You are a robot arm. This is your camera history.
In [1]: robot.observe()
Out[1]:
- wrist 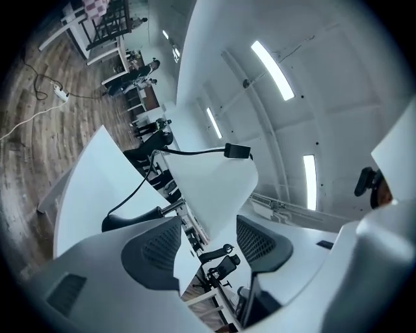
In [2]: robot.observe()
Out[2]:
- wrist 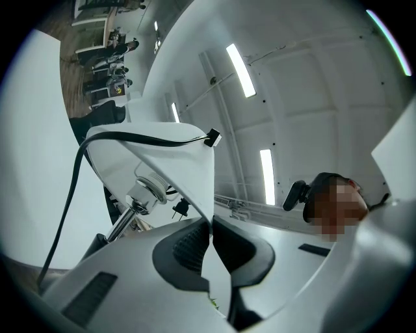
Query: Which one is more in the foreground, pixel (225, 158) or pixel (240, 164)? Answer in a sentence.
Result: That's pixel (240, 164).
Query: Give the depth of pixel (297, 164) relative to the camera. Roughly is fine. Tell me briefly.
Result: About 1.9 metres.
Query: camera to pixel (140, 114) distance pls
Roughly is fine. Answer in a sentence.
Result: Its depth is about 3.4 metres.
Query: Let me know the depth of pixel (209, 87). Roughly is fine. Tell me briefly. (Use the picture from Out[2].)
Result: 2.6 metres, roughly.
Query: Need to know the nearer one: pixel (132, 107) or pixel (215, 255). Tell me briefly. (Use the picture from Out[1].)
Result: Pixel (215, 255), it seems.
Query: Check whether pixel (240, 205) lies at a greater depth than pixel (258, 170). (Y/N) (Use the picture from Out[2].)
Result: Y
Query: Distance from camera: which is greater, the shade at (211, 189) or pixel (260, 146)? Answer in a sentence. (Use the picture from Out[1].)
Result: Pixel (260, 146) is farther.
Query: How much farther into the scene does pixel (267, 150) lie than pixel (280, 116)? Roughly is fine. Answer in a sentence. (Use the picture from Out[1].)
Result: It's 0.5 metres deeper.
